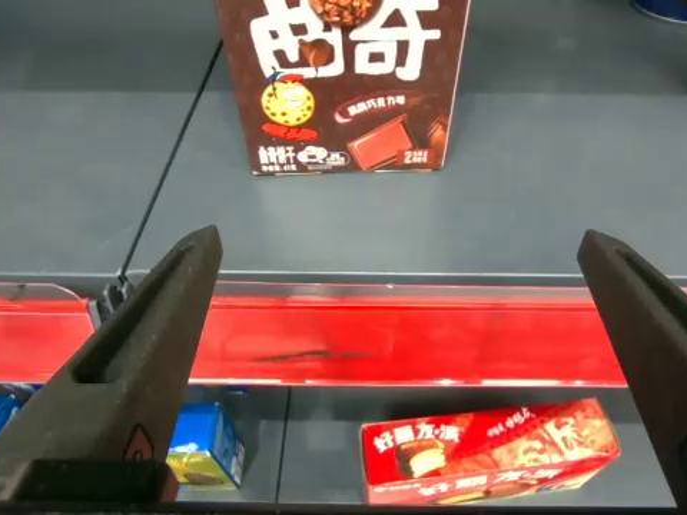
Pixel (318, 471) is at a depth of 52.5 cm.
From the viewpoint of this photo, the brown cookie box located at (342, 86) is 18.6 cm away.
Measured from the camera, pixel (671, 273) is 18.0 cm away.
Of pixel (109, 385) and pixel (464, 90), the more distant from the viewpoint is pixel (464, 90).
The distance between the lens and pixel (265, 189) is 21.8 cm.
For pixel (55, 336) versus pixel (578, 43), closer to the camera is pixel (55, 336).
